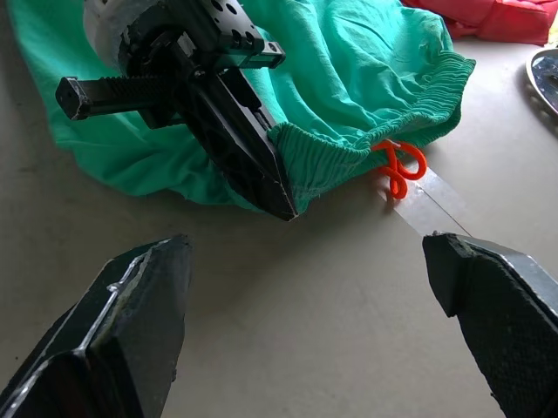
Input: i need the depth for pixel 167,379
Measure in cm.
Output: 7.4 centimetres
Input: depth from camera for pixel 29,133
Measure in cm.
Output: 19.0 centimetres
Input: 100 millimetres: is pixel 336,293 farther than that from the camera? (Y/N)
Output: Y
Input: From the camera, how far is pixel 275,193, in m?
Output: 0.159 metres
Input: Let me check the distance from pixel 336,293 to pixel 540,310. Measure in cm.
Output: 13.7 centimetres
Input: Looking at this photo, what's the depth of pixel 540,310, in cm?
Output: 6.0 centimetres
